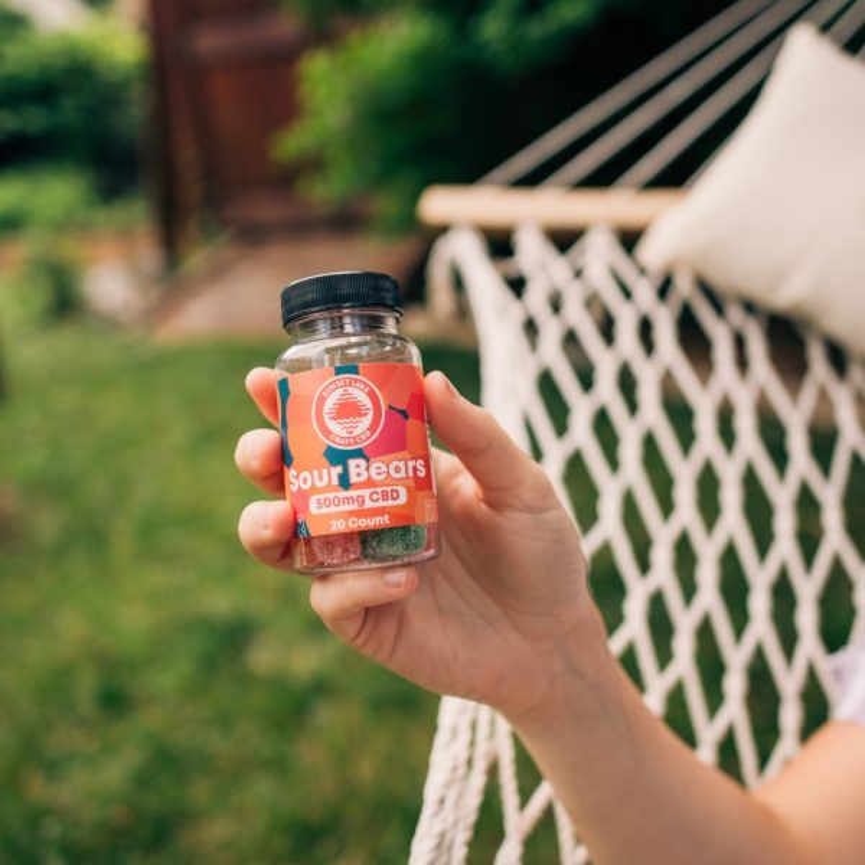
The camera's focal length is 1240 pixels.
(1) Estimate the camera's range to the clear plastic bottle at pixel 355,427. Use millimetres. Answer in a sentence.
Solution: Measured from the camera, the clear plastic bottle at pixel 355,427 is 397 mm away.
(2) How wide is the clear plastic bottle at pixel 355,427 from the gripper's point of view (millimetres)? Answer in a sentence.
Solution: Edge to edge, the clear plastic bottle at pixel 355,427 spans 46 mm.
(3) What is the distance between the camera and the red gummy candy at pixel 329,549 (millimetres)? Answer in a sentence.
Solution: The depth of the red gummy candy at pixel 329,549 is 405 mm.
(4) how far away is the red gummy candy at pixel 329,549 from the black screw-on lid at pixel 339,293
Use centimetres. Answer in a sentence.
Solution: As the crow flies, the black screw-on lid at pixel 339,293 to the red gummy candy at pixel 329,549 is 8.5 cm.
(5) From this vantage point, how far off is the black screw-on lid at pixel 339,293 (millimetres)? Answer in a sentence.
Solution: The z-distance from the camera to the black screw-on lid at pixel 339,293 is 414 mm.
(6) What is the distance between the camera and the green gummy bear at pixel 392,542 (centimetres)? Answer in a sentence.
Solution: From the lens, the green gummy bear at pixel 392,542 is about 40.4 cm away.
